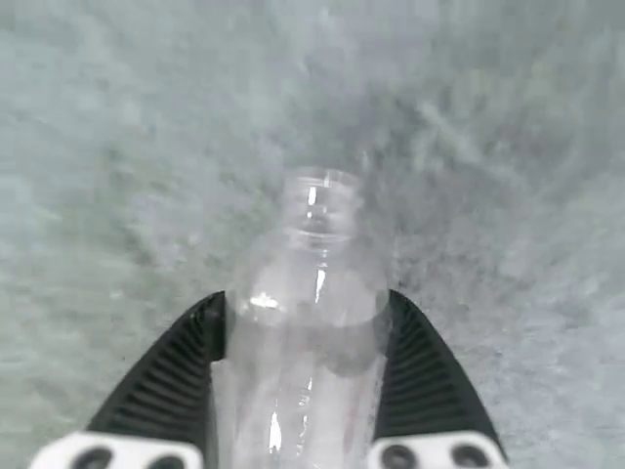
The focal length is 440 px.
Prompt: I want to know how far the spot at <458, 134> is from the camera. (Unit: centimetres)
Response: 13.8

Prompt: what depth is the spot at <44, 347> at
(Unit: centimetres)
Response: 16.3

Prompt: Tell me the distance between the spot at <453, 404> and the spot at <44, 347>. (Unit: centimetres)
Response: 14.9

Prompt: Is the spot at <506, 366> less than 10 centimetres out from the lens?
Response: No

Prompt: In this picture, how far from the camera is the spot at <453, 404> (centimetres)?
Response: 9.0

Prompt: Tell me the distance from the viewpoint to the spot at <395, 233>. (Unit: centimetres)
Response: 15.1

